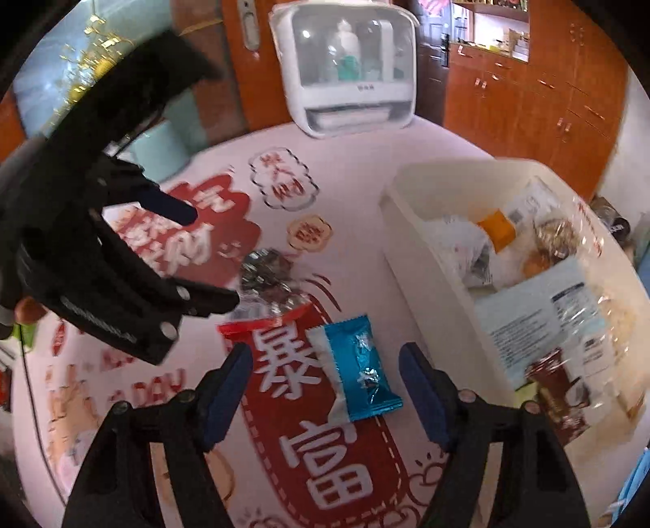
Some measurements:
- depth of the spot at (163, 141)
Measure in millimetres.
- 359 millimetres
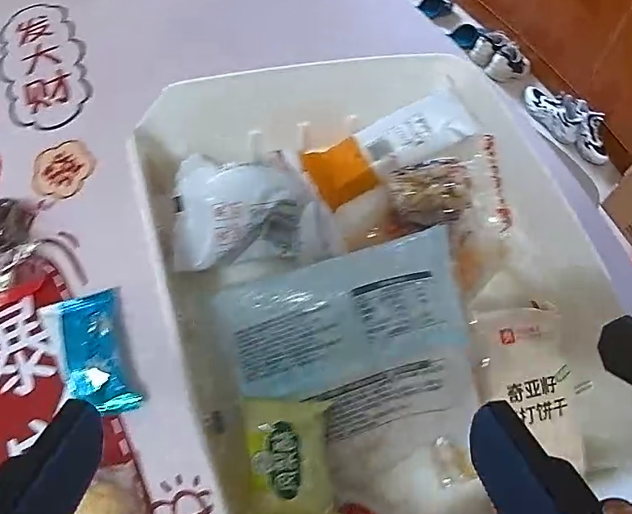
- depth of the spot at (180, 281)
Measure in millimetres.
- 272 millimetres
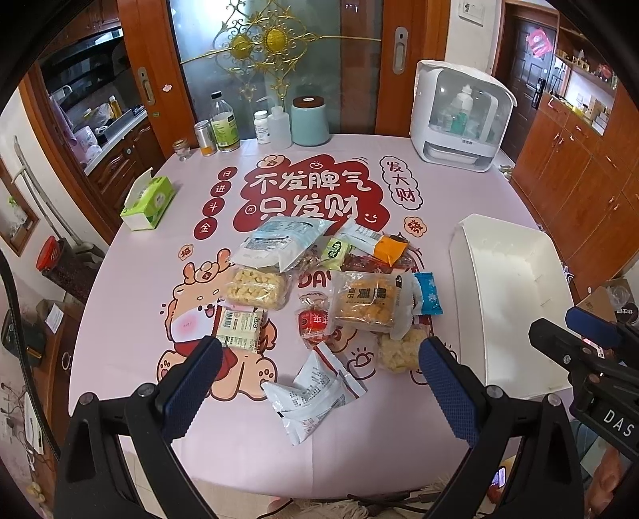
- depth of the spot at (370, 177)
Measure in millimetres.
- 552 millimetres
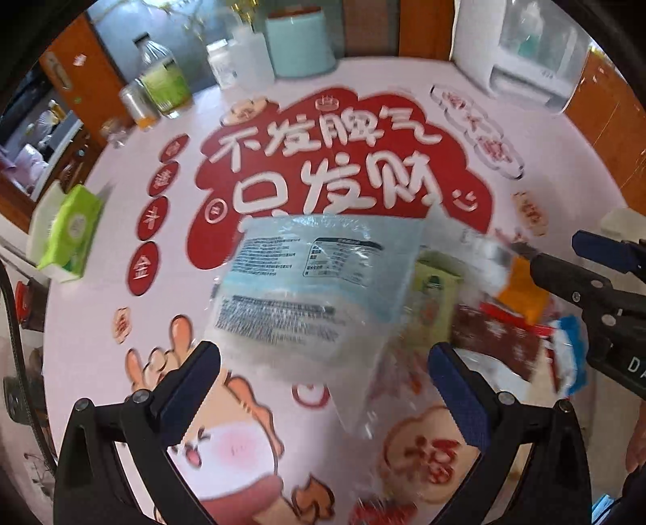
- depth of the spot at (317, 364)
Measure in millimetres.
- 113 millimetres
